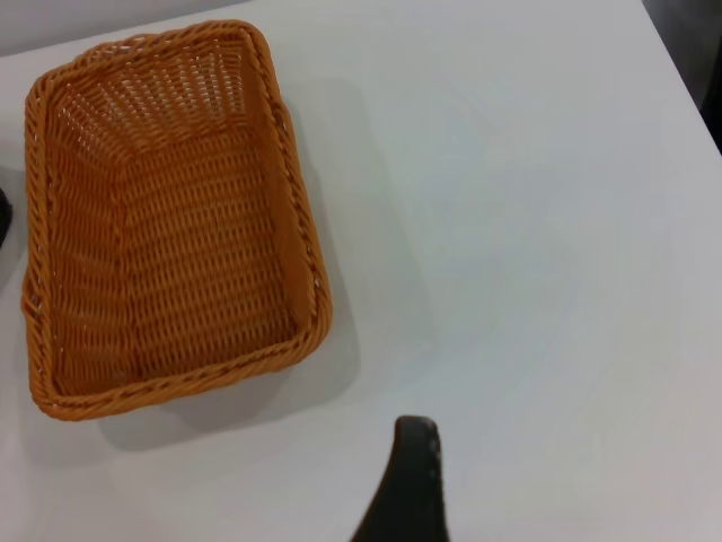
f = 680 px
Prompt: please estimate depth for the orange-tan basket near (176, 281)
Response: Estimated at 52.6 centimetres.

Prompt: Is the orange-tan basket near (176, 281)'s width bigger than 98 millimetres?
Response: Yes

